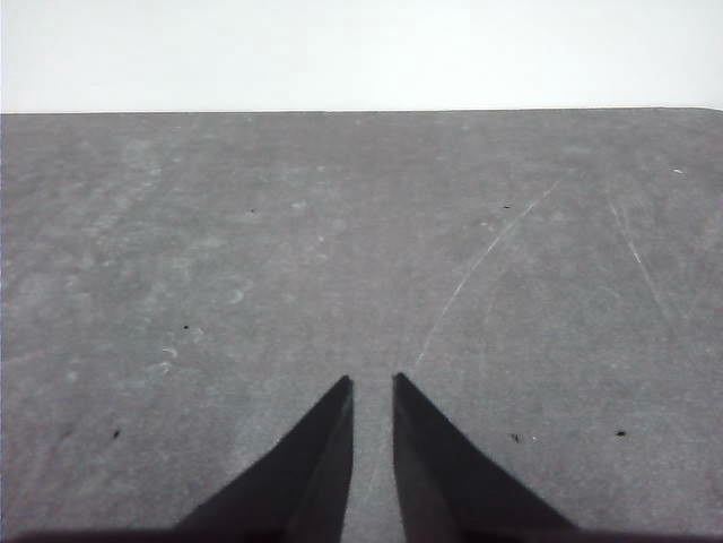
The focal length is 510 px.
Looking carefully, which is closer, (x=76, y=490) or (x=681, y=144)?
(x=76, y=490)

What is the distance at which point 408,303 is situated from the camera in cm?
34.0

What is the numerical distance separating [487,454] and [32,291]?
313mm

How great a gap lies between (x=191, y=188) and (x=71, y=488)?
0.310m

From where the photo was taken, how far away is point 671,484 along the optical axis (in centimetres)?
23.2

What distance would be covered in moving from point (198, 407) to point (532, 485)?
0.169m

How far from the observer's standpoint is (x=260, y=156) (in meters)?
0.547

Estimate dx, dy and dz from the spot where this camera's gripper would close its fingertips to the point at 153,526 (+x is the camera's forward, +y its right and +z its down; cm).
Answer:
(9.2, -9.2, 7.8)

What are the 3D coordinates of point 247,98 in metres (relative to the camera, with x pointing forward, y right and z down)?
(0.658, -0.158, -0.220)

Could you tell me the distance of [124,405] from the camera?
0.879 feet

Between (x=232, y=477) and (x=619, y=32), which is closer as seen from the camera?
(x=232, y=477)

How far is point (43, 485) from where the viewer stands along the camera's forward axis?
0.751ft

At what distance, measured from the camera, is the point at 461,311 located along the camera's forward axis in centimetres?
33.4

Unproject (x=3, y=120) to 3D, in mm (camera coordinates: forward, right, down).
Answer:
(644, -464, -189)

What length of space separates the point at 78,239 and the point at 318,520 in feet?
1.308

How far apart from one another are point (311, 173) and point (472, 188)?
161 millimetres

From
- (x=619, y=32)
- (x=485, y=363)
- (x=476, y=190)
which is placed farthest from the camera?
(x=619, y=32)

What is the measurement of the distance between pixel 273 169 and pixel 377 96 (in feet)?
0.700

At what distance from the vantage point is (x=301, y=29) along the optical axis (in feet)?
2.008

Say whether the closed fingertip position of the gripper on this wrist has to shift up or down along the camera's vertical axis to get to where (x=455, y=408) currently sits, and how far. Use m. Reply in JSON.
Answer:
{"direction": "down", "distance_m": 0.043}

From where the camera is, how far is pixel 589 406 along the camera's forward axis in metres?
0.270

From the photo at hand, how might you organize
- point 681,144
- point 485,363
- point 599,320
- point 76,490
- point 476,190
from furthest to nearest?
point 681,144 > point 476,190 > point 599,320 > point 485,363 > point 76,490

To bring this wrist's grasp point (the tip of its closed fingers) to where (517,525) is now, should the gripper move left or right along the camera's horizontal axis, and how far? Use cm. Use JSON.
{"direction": "right", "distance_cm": 1.8}

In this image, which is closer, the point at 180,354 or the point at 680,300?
the point at 180,354

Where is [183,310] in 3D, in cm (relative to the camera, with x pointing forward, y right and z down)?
(33.3, -12.2, 2.6)

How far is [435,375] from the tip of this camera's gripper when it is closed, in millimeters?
171

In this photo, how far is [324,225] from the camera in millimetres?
425
